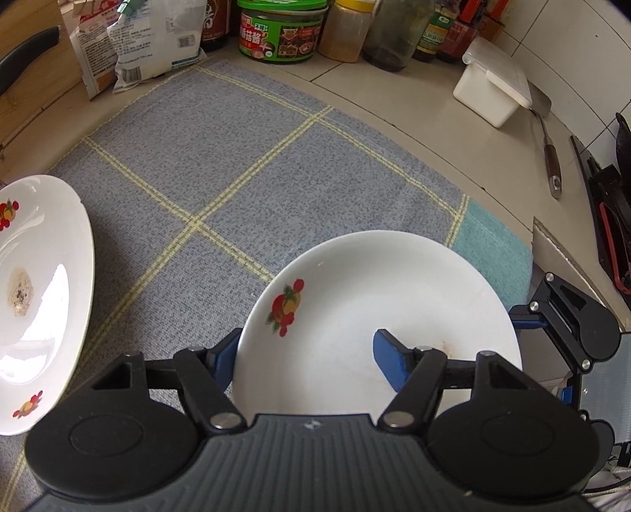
**Question:** If I'm looking through this camera, how far away is the white box near (491,84) (centimetres)?
**Answer:** 27.7 cm

**Question:** Which one is more in the foreground, the spatula near (548,154) or pixel (238,261)?
**Answer:** pixel (238,261)

**Question:** distance camera the bag near (133,43)
In centimetres, please.
**Answer:** 18.3 cm

**Question:** Tell me the distance from the viewpoint to pixel (216,72). In centimetres, please.
**Answer:** 25.1 cm

